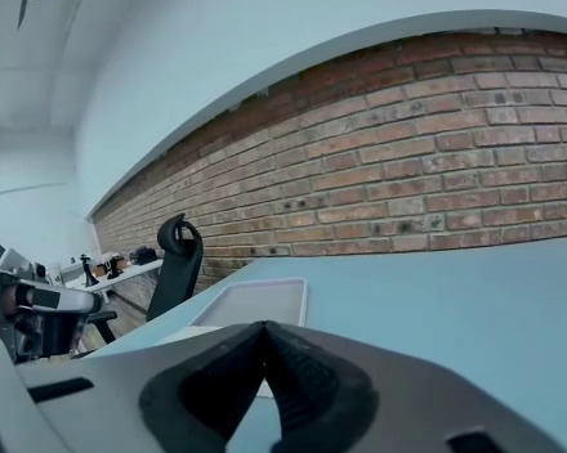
What is the distance between the camera and the tray located at (258, 299)?
Somewhere near 0.460 meters.
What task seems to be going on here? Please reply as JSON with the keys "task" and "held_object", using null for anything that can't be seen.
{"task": "unclear; the gripper is near a pale, shallow tray-like object", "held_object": null}
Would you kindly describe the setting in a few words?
Indoor room with a brick wall
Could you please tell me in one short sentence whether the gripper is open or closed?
The gripper looks closed, with its fingertips together.
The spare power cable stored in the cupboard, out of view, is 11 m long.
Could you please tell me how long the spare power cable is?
11 m
